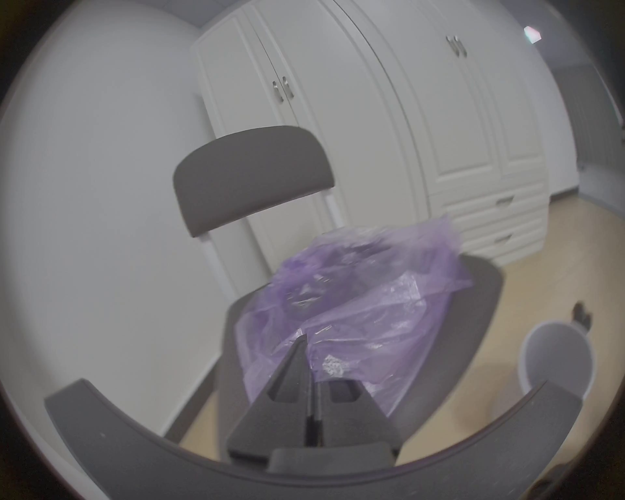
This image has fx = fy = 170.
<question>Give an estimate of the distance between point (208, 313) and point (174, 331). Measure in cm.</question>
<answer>Around 18.7 centimetres.</answer>
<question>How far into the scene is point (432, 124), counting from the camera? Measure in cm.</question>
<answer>Approximately 45.8 centimetres.</answer>
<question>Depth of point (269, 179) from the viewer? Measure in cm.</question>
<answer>It's about 36.7 centimetres away.</answer>
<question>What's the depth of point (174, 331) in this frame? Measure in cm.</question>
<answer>50.9 centimetres.</answer>
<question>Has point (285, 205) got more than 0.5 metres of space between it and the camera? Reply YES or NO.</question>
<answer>YES</answer>
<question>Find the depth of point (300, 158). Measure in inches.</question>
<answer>Roughly 15.6 inches from the viewpoint.</answer>
